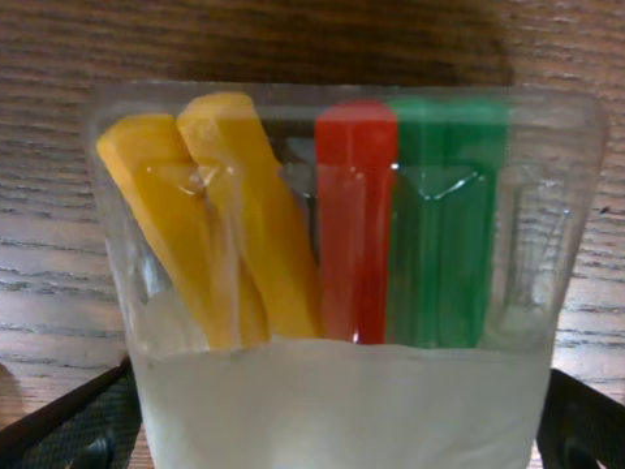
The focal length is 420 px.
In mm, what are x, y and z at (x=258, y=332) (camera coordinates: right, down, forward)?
(-8, 14, 62)

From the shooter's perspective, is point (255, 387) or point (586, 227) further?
point (586, 227)

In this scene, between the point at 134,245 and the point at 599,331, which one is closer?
the point at 134,245

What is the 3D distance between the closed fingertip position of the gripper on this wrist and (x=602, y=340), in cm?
6.5

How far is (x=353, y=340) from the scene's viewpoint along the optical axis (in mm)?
61

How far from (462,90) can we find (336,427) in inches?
2.37

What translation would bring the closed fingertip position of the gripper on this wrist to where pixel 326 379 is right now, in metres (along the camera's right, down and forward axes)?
(-0.002, -0.013, -0.032)

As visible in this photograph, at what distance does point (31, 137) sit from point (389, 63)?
6.5cm

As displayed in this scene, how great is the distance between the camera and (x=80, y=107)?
0.245 feet

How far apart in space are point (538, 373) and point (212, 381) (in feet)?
0.162

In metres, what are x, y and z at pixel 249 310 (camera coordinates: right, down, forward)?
(-0.009, 0.011, 0.061)

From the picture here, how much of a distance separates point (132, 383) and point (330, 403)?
5.2cm

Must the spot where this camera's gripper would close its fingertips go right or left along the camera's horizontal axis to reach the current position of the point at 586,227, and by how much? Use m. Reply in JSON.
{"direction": "right", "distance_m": 0.052}

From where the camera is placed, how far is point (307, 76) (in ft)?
0.238

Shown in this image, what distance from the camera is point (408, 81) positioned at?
0.073 metres

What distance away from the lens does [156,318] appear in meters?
0.064

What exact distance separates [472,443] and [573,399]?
0.027m

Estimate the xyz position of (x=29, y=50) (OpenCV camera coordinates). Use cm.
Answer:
(-4.6, -3.0, 7.1)

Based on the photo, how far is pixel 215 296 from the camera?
0.061 m

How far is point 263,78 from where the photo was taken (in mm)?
73

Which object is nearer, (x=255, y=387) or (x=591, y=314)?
(x=255, y=387)

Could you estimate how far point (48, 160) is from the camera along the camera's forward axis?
78 mm

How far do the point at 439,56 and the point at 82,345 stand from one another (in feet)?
0.309

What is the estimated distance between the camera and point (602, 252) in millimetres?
87
